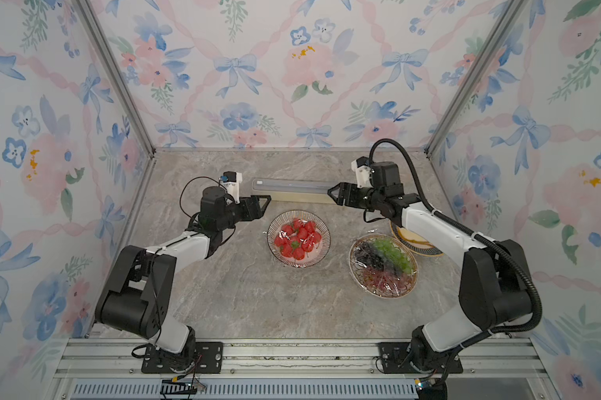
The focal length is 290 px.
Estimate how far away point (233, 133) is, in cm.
121.3
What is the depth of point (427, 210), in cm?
60.8
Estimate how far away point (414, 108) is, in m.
1.123
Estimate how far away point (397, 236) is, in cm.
94.6
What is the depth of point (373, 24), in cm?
88.9
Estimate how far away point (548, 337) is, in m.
0.737
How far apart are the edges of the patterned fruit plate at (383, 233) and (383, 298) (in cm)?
20.2
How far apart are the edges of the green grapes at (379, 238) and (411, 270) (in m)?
0.128
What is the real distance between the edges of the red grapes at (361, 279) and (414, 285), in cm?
15.3
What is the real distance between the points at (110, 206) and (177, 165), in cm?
29.6
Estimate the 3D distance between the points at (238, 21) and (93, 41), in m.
0.439
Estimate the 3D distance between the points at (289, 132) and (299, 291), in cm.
63.0
